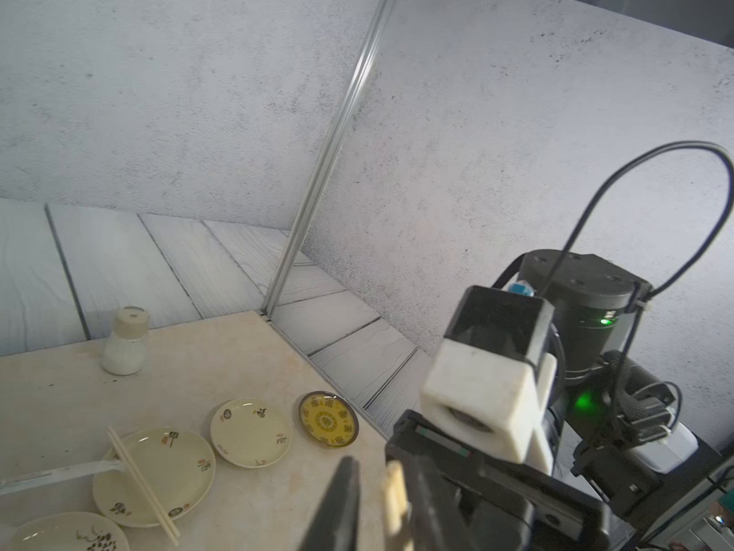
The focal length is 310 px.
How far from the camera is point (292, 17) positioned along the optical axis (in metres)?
0.603

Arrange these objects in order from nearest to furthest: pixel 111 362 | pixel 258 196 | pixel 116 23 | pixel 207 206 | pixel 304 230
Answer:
pixel 116 23
pixel 111 362
pixel 207 206
pixel 258 196
pixel 304 230

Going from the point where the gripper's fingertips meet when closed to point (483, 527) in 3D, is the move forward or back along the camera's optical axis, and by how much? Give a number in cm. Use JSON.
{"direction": "forward", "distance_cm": 2.7}

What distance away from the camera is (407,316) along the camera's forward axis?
2.596 feet

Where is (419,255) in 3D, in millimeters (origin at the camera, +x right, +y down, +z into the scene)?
(131, -44, 765)

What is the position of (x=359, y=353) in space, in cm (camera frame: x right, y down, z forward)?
(-1.9, 20.6, 84.6)

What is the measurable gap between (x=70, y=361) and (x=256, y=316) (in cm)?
42.2

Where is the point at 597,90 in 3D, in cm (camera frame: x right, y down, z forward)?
(42.9, -32.0, 57.6)

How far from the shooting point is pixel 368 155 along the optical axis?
817mm

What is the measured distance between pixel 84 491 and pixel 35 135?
0.446 meters

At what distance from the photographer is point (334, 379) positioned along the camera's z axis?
0.876m

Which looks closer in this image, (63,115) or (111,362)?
(63,115)

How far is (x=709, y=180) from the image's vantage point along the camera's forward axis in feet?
1.661

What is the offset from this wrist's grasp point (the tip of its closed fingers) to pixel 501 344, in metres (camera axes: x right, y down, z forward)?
(0.042, -0.034, 0.009)

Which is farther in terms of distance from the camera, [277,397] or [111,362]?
[277,397]

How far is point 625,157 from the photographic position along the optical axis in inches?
22.05

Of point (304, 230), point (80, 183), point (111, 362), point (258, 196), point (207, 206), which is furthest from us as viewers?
point (304, 230)

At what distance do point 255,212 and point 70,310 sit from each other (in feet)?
1.307

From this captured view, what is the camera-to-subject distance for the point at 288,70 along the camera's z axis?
2.155ft

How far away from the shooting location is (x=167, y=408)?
21.88 inches

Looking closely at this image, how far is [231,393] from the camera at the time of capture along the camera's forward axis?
0.649 meters

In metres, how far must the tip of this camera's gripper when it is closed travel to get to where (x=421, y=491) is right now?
0.021

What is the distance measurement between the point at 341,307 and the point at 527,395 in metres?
0.785

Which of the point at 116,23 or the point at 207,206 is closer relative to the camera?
the point at 116,23

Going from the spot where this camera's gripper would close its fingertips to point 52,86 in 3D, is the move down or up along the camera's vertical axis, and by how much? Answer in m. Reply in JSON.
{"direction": "up", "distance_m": 0.282}

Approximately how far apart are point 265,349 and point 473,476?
76.4 centimetres

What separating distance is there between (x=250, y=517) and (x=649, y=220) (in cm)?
83.2
